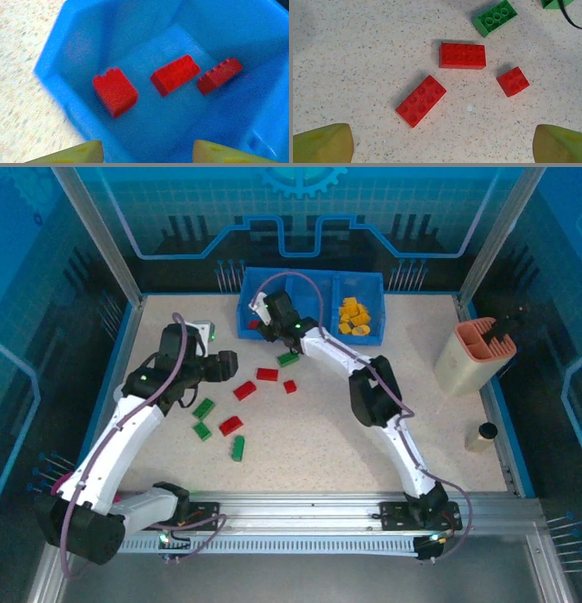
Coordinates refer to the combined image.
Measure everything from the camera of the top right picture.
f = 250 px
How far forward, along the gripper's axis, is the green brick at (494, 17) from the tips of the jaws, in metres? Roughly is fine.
0.30
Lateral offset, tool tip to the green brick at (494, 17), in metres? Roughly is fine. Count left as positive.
-0.08
